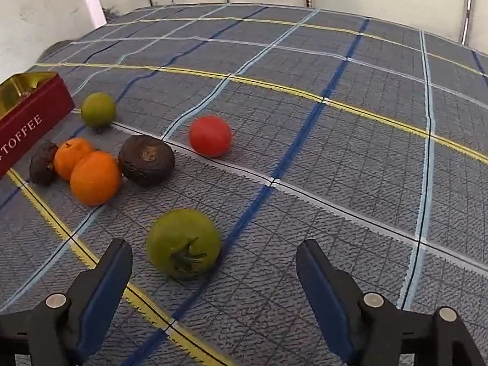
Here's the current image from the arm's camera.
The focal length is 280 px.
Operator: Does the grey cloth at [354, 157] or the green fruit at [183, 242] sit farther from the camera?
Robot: the grey cloth
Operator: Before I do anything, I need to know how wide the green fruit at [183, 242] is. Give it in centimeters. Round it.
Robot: 4 centimeters
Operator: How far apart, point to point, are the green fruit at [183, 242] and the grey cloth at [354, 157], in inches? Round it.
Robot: 5 inches
